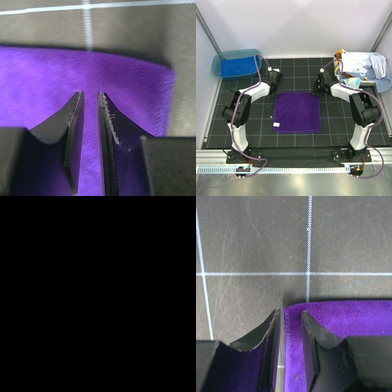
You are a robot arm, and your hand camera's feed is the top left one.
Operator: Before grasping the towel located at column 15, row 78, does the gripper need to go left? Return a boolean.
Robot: True
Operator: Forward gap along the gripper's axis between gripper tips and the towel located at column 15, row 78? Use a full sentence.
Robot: Looking down the gripper's axis, the fingertips are behind the towel located at column 15, row 78 by 1.6 inches.
